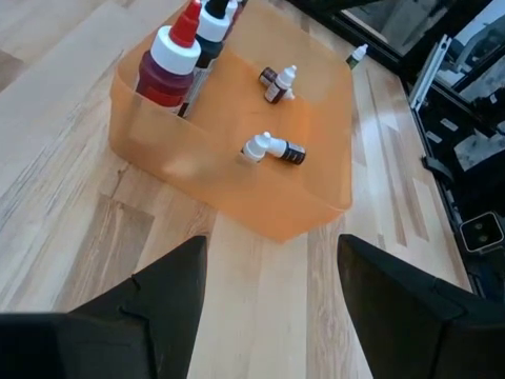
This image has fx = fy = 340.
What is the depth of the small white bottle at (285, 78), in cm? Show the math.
Physical size ~ 4.8 cm
Opposite edges: (268, 101), (296, 66)
Size in the image = sqrt((296 - 268)**2 + (101 - 66)**2) = 45 px
Depth = focal length * physical size / size in the image = 340 * 4.8 / 45 = 36.3 cm
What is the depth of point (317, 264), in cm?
29.4
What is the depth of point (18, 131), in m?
0.226
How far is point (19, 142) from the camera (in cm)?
22.2
